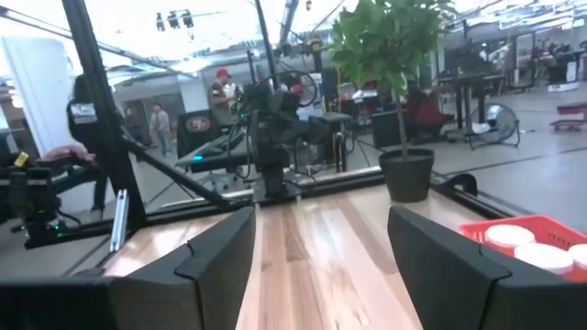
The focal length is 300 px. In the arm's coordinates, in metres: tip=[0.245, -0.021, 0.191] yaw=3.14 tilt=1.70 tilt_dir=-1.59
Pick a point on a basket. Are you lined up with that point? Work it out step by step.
Basket: pixel (550, 225)
Where the gripper would land, going straight down: below the picture
Gap right in the picture: about 0.303 m
Gap up in the picture: about 0.250 m
Picture right, in the arm's axes = (cos(yaw), sin(yaw)) = (cos(3.14), sin(3.14)) = (-1.000, 0.002)
Picture up, in the arm's axes = (-sin(yaw), cos(yaw)) = (-0.002, -1.000)
Move = gap right * picture right + gap up * picture up = 0.303 * (-1.000, 0.002) + 0.250 * (-0.002, -1.000) = (-0.303, -0.249) m
Target = tip + move = (0.245, -0.021) + (-0.303, -0.249) = (-0.058, -0.270) m
Distance to move = sqrt((-0.303)^2 + (-0.249)^2) = 0.392 m
Lined up (within 0.02 m)? 0.392 >= 0.02, so no
